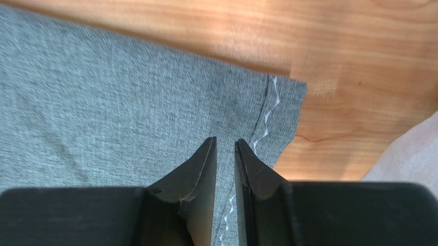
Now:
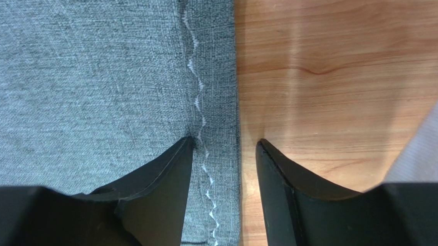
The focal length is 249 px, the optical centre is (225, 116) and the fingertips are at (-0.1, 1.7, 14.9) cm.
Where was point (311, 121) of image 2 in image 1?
[303, 170]
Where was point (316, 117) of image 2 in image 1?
[306, 167]
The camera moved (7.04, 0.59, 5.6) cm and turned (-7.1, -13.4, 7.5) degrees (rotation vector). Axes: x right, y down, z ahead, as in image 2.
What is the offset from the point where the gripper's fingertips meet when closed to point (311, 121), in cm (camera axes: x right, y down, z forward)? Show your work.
Match in image 1: (303, 170)
Lens distortion: small
With the camera's turn undone = (303, 170) rotated by (7.1, 13.4, -7.5) degrees = (376, 127)
Disparity in x = 376 - 311 = 65 px
Pixels from centre = 376 - 225 = 151 px
Depth = (focal length × move right - pixels from centre × move ahead) / disparity = (249 × 7.04 - 151 × 5.6) / 65 = (1752.96 - 845.6) / 65 = 907.36 / 65 = 14.0 cm
Right of the camera = (x - centre x) × depth / focal length = (311 - 225) × 14.0 / 249 = 4.8 cm
Down from the camera = (y - centre y) × depth / focal length = (121 - 116) × 14.0 / 249 = 0.3 cm
From the fingertips = (right, down, depth) - fingertips = (4.8, 0.3, 14.0) - (-0.1, 1.7, 14.9) = (4.9, -1.4, -0.9) cm
If I closed now, would that point be between the fingertips? maybe
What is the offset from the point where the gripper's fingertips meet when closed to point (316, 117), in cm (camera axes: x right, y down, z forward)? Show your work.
Match in image 1: (306, 167)
Lens distortion: small
With the camera's turn undone = (306, 167) rotated by (7.1, 13.4, -7.5) degrees = (380, 123)
Disparity in x = 380 - 316 = 64 px
Pixels from centre = 380 - 225 = 155 px
Depth = (focal length × move right - pixels from centre × move ahead) / disparity = (249 × 7.04 - 155 × 5.6) / 64 = (1752.96 - 868) / 64 = 884.96 / 64 = 13.8 cm
Right of the camera = (x - centre x) × depth / focal length = (316 - 225) × 13.8 / 249 = 5.0 cm
Down from the camera = (y - centre y) × depth / focal length = (117 - 116) × 13.8 / 249 = 0.1 cm
From the fingertips = (right, down, depth) - fingertips = (5.0, 0.1, 13.8) - (-0.1, 1.7, 14.9) = (5.1, -1.6, -1.1) cm
If I closed now, would that point be between the fingertips? no
